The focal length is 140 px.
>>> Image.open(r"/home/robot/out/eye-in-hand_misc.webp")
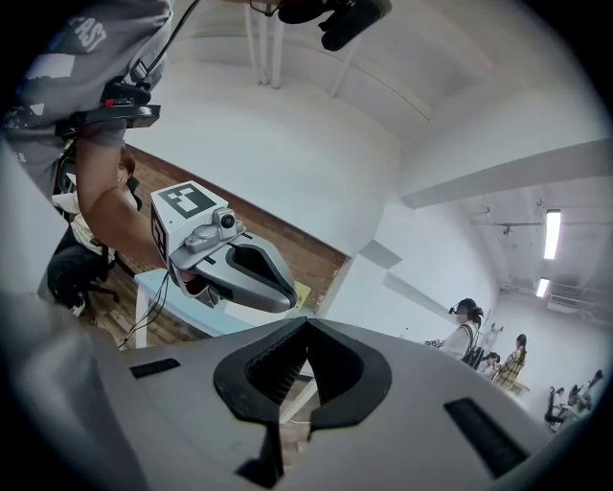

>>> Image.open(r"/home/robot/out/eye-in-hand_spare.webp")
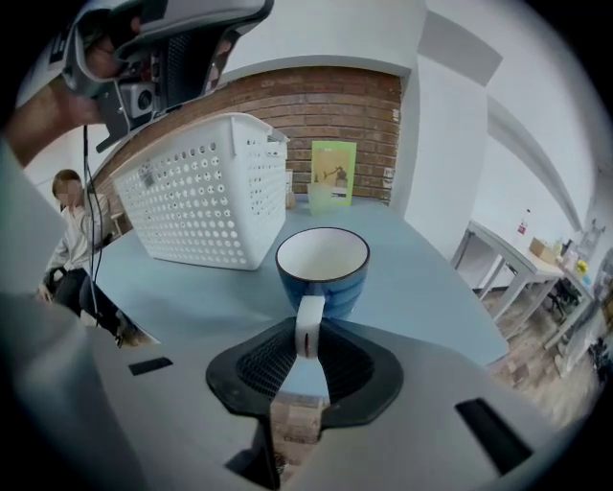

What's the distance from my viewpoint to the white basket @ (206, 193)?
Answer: 0.5 feet
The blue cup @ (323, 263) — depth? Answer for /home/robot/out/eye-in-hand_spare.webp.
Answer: 0.5 feet
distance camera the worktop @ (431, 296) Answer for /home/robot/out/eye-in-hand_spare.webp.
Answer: 0.6 feet
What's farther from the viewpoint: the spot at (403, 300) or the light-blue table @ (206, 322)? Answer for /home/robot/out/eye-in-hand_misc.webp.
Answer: The spot at (403, 300)
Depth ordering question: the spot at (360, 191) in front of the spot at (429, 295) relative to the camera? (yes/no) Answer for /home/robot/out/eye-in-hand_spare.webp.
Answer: No
